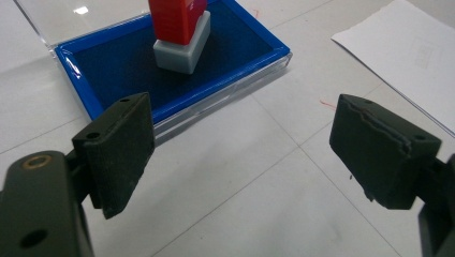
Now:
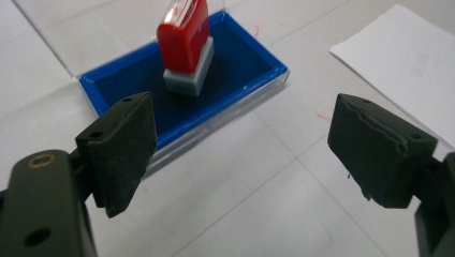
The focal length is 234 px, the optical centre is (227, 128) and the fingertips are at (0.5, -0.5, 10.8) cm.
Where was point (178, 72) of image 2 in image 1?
[171, 44]
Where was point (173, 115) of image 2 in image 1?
[162, 93]
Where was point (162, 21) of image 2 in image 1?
out of view
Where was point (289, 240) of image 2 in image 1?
[291, 236]
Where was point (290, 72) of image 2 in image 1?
[292, 55]
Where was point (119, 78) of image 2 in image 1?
[102, 51]
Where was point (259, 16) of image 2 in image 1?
[259, 1]
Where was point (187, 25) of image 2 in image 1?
out of view
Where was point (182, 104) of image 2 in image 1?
[174, 81]
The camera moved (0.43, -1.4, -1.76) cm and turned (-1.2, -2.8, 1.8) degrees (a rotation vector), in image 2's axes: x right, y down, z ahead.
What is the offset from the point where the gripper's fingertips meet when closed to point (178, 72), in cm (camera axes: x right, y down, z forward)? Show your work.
In image 1: (171, 44)
Lens distortion: small
Without the rotation = (171, 44) rotated by (1.2, 2.8, -1.8) degrees = (180, 41)
Shift in y = 41 - 72 = -31 px
Pixels from centre = 41 - 128 = -87 px
Depth = (focal length * move down - pixels from centre * move ahead) / shift = (234 * (-1.4) - (-87) * (-1.76)) / (-31) = (-327.6 - 153.12) / (-31) = -480.72 / (-31) = 15.5 cm
Right of the camera = (x - centre x) * depth / focal length = (178 - 227) * 15.5 / 234 = -3.2 cm
Down from the camera = (y - centre y) * depth / focal length = (72 - 128) * 15.5 / 234 = -3.7 cm
Offset = (right, down, depth) - fingertips = (-3.2, -3.7, 15.5) - (0.5, -0.5, 10.8) = (-3.7, -3.2, 4.7) cm
Would closing now pinch that exact spot? no
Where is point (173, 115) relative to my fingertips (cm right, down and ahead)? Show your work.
In image 1: (162, 93)
Lens distortion: small
Without the rotation = (162, 93) rotated by (1.2, 2.8, -1.8) degrees = (173, 90)
Shift in y = 90 - 115 = -25 px
Pixels from centre = 90 - 128 = -38 px
Depth = (focal length * move down - pixels from centre * move ahead) / shift = (234 * (-1.4) - (-38) * (-1.76)) / (-25) = (-327.6 - 66.88) / (-25) = -394.48 / (-25) = 15.8 cm
Right of the camera = (x - centre x) * depth / focal length = (173 - 227) * 15.8 / 234 = -3.6 cm
Down from the camera = (y - centre y) * depth / focal length = (115 - 128) * 15.8 / 234 = -0.9 cm
Offset = (right, down, depth) - fingertips = (-3.6, -0.9, 15.8) - (0.5, -0.5, 10.8) = (-4.1, -0.4, 5.0) cm
Would closing now pinch that exact spot? no
